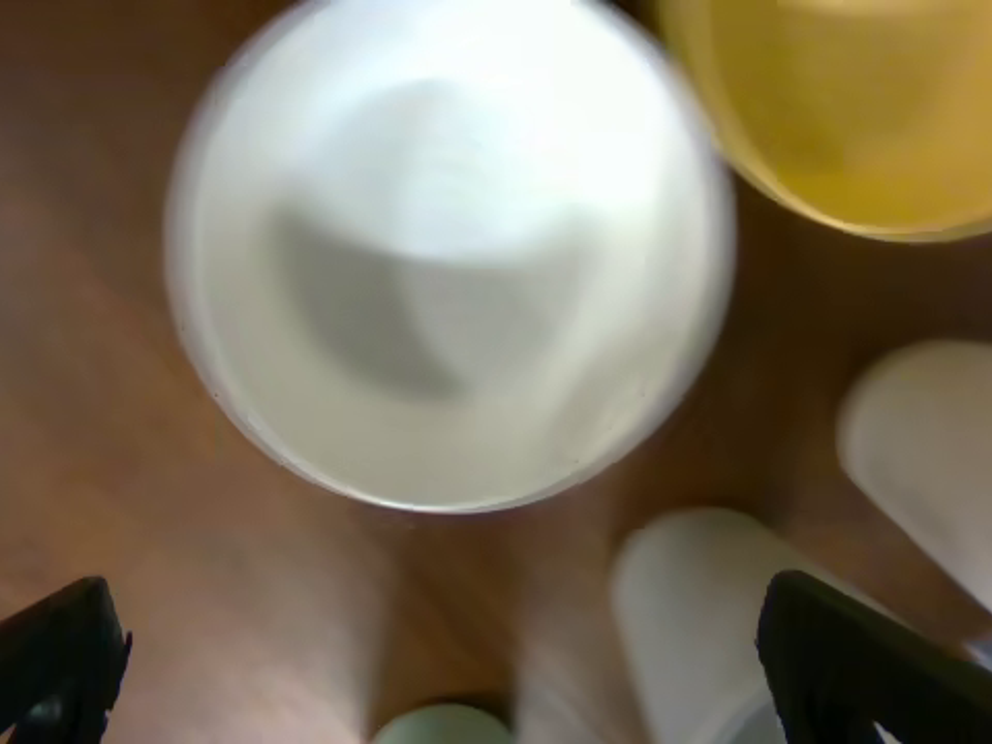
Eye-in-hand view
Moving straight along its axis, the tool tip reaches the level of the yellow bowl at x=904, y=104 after 12.9cm.
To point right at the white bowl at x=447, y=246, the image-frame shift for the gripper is up.
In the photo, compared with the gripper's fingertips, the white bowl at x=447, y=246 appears higher.
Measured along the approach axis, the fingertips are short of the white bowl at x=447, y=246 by 12.0cm.
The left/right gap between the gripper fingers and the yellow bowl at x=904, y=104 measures 12.7cm right.
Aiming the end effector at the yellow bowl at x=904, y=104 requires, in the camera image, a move up.
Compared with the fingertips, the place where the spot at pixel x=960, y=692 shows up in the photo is lower.
